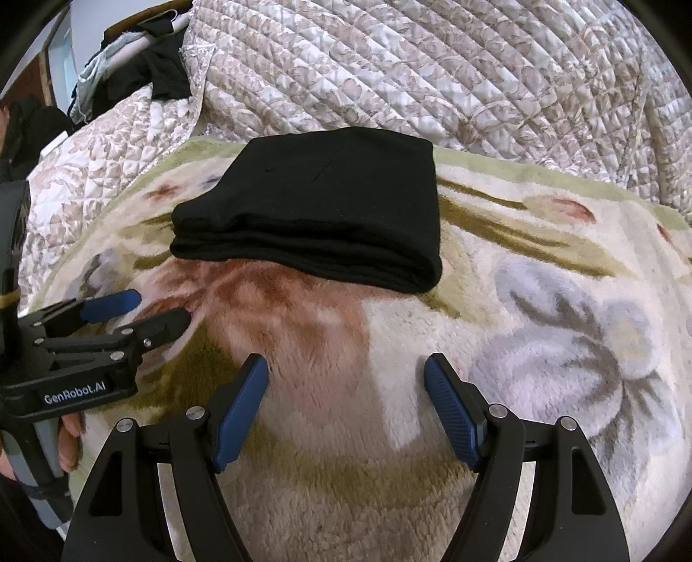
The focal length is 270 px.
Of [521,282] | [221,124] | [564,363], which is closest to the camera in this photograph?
[564,363]

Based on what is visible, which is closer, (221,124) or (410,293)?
(410,293)

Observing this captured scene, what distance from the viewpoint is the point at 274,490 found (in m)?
0.077

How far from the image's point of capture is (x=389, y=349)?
0.394 feet

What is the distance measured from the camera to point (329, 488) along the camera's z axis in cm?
7.9

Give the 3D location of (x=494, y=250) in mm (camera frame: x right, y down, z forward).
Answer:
(102, -27, 159)

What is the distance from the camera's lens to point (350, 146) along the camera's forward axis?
8.27 inches

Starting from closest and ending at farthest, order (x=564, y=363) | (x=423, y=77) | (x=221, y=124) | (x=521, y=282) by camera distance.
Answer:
(x=564, y=363), (x=521, y=282), (x=423, y=77), (x=221, y=124)

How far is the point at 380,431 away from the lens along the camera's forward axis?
0.094 m

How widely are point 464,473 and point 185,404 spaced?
0.408 feet

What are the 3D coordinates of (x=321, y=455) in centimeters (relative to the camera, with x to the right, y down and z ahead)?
(-0.9, 6.3, 8.8)

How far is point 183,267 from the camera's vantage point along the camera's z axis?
0.186 metres

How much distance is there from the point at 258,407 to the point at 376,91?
39.1cm

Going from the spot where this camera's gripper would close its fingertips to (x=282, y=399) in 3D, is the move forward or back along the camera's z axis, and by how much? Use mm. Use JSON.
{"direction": "back", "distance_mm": 24}

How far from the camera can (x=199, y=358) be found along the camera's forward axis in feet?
0.390

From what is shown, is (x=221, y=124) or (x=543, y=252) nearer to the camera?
(x=543, y=252)

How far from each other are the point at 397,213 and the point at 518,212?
0.457 feet

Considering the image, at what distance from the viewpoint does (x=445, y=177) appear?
0.762ft

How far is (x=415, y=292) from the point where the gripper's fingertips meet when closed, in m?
0.052

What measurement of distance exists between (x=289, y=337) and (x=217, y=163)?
327mm

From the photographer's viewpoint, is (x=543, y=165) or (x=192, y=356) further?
(x=543, y=165)

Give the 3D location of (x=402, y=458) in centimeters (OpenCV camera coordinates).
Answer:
(2.2, 6.4, 8.5)

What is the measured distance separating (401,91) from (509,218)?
24.6 cm

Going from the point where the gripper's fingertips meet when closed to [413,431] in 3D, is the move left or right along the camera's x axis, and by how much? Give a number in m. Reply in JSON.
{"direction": "right", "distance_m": 0.026}

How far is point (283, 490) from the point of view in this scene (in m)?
0.078

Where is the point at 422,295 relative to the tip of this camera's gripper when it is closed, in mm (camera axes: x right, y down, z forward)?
(41, -34, 10)

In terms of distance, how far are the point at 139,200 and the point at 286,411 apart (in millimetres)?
345
